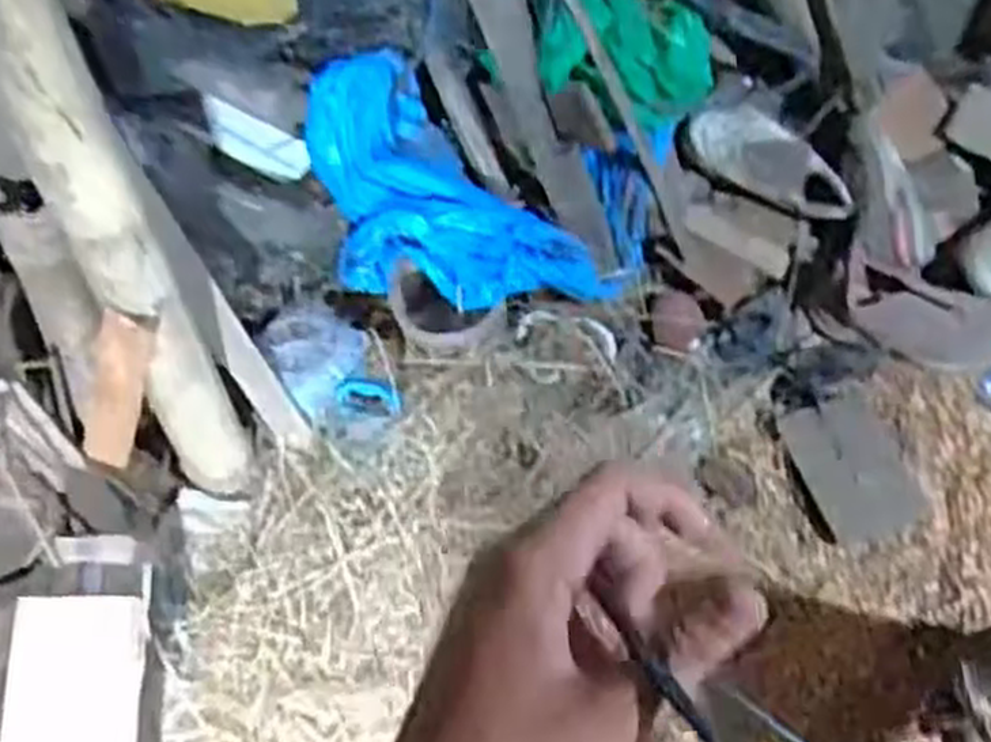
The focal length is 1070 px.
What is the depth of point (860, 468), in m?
1.329
